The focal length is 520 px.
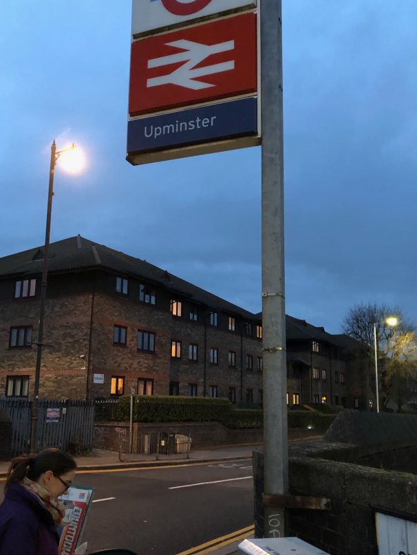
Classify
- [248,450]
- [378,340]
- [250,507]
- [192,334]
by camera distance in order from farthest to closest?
[378,340] → [192,334] → [248,450] → [250,507]

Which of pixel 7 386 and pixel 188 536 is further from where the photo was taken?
pixel 7 386

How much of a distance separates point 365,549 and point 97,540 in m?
5.44

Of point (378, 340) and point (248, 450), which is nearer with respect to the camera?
point (248, 450)

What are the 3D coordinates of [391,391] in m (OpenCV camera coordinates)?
(21.91, 13.73, 62.51)

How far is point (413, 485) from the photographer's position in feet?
10.4

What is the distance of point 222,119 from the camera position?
13.2 feet

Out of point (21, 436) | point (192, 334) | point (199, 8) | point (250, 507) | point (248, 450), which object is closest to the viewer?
point (199, 8)

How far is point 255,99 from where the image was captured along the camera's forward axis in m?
3.96

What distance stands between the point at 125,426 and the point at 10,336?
12.2m

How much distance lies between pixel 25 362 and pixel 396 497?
1204 inches

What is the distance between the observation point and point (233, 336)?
45.7 m

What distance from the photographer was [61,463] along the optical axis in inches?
110

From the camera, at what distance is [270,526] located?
357 centimetres

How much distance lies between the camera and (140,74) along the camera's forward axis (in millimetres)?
4417

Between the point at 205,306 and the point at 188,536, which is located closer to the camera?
the point at 188,536

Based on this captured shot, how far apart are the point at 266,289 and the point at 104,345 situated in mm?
26686

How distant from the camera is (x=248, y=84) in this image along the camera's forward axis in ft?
13.0

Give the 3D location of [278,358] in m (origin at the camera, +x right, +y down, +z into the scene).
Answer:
(0.48, 0.56, 3.58)

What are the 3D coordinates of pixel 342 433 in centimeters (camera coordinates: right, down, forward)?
(193, 225, 750)

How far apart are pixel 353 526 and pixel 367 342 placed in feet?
199

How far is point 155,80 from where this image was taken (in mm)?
4333

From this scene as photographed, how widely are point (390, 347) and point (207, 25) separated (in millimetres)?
57209
